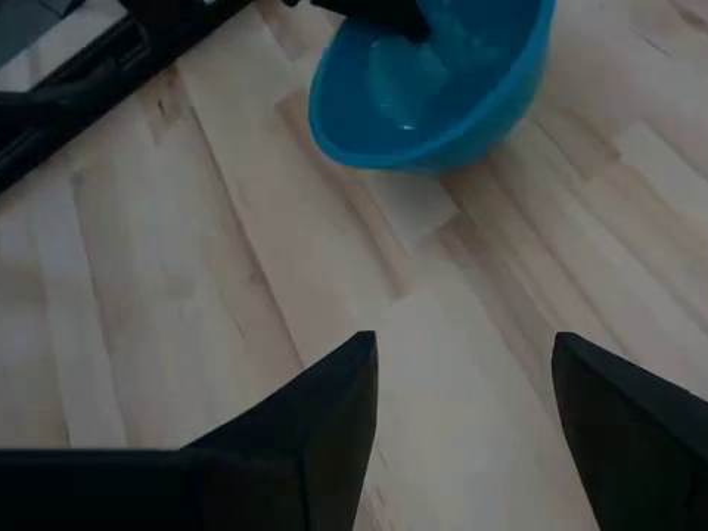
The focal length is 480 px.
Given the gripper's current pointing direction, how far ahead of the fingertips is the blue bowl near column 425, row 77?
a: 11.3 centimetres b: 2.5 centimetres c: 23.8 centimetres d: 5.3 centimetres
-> c
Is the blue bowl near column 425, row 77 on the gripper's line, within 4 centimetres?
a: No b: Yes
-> a
